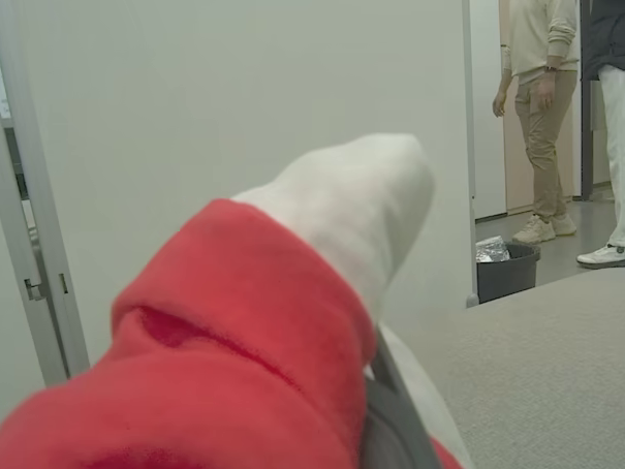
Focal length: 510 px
The range from the camera to the spot at pixel (x=407, y=31) is 45.7 in.
The range from the camera to the spot at pixel (x=325, y=115) is 42.3 in.
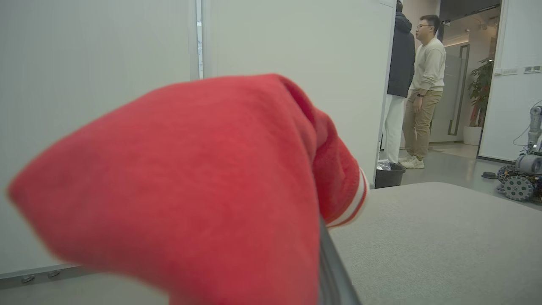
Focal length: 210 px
The range from the camera to the spot at pixel (x=68, y=110) is 26.9 in.
The range from the camera to the spot at pixel (x=433, y=162) is 101.5 in.
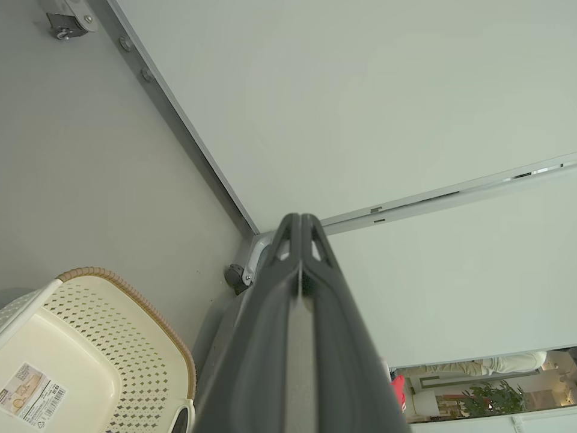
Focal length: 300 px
The range from the camera to the spot at pixel (x=478, y=356) is 53.4 in.
The range from the camera to the spot at pixel (x=509, y=242) is 37.2 in.
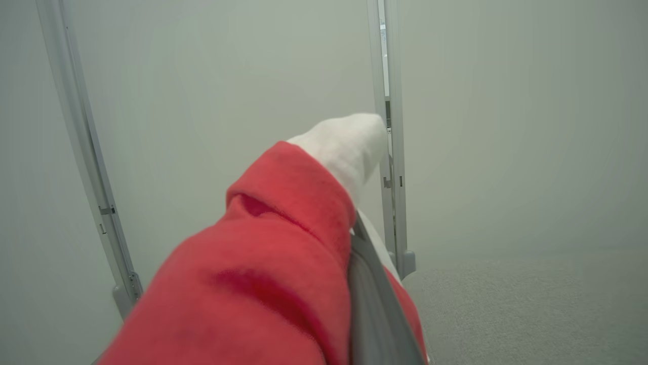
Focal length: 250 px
The range from the camera to the spot at pixel (x=406, y=84) is 29.5 in.
The range from the camera to the spot at pixel (x=405, y=216) is 32.6 in.
